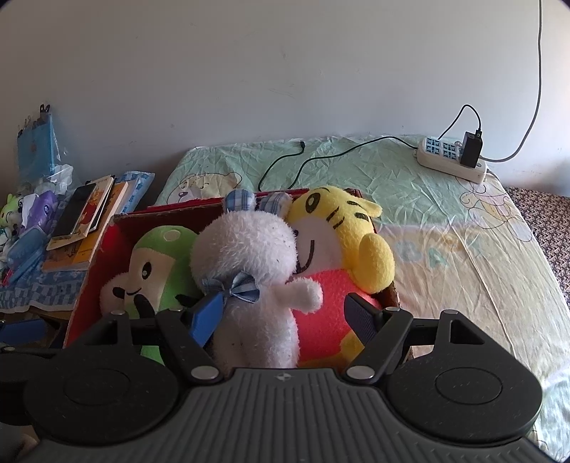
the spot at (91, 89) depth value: 48.7 centimetres.
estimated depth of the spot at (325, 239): 20.7 centimetres.
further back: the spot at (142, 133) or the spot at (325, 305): The spot at (142, 133).
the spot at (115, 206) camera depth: 50.8 centimetres.
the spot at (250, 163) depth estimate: 56.0 centimetres.
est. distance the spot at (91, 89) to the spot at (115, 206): 34.4 centimetres.
